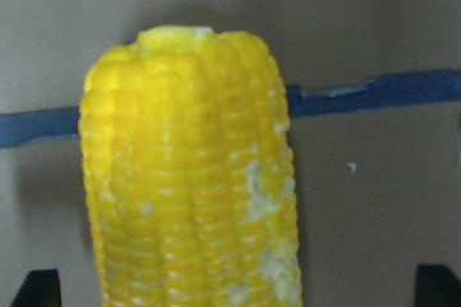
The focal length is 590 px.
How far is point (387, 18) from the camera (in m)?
0.17
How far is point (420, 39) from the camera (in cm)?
17.2
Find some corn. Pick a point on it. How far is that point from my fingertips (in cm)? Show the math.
Where the fingertips would meet: pixel (233, 283), depth ≈ 16.0 cm
Corn: pixel (188, 165), depth ≈ 12.6 cm
Forward = object depth - fingertip depth = 12.6 - 16.0 = -3.4 cm
Right of the fingertips ≈ -1.2 cm
Down from the fingertips ≈ -3.7 cm
Straight-line distance = √(forward² + right² + down²) = √((-3.4)² + (-1.2)² + (-3.7)²) = 5.2 cm
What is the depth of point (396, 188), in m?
0.18
